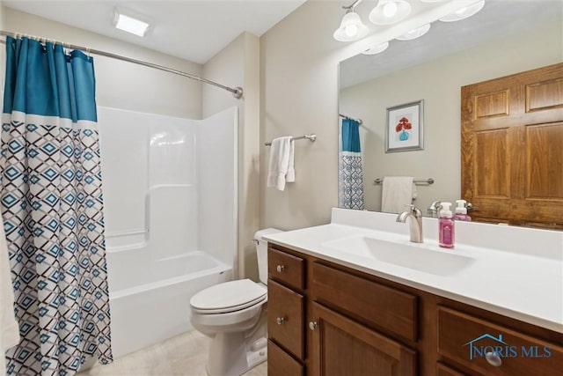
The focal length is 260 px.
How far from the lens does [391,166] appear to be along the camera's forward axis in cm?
134

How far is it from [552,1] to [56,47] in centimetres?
224

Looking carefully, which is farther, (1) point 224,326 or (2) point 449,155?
(1) point 224,326

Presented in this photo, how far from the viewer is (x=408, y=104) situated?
49.6 inches

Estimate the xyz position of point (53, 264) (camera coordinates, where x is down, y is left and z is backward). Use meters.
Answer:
(0.39, 1.16, -1.31)

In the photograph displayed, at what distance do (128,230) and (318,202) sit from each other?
1.77 metres

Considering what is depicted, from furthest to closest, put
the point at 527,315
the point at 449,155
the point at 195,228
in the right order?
the point at 195,228
the point at 449,155
the point at 527,315

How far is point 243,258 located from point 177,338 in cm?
72

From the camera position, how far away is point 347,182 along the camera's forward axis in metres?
1.53

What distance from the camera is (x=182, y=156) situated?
2645 millimetres

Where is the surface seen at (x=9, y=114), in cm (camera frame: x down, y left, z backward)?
(-37, 136, -129)

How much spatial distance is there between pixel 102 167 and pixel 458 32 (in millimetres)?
2585

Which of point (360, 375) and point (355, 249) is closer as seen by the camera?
point (360, 375)

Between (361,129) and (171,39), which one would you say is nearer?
(361,129)

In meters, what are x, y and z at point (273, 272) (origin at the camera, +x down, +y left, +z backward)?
(0.39, 0.04, -1.20)

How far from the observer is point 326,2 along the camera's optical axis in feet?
5.20

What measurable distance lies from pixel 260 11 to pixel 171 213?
75.9 inches

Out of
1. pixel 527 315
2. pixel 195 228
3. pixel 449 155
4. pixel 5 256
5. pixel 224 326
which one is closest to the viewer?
pixel 527 315

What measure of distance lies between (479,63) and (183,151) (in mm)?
2426

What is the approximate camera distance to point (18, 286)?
1283 mm

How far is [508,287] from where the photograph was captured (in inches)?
25.4

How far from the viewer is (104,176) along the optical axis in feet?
7.27

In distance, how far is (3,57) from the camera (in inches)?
67.6
